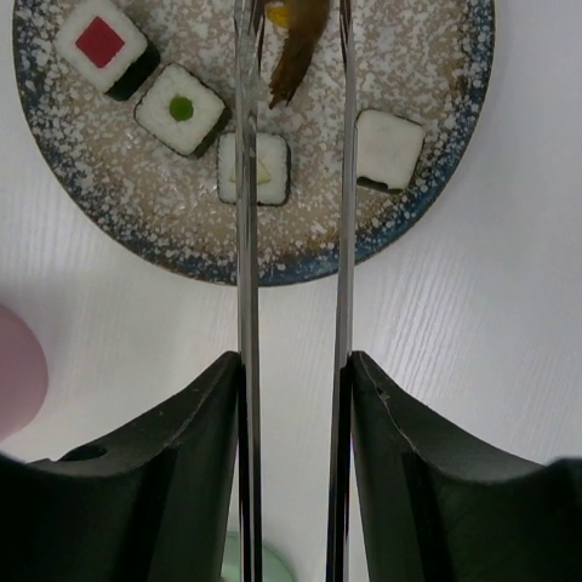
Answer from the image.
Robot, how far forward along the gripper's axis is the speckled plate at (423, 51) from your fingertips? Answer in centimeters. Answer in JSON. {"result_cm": 20.7}
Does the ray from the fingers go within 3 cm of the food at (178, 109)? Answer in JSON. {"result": false}
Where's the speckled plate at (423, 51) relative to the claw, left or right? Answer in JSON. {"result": "right"}
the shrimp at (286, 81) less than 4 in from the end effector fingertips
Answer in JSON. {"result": false}
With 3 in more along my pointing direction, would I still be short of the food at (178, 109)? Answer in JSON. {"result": true}
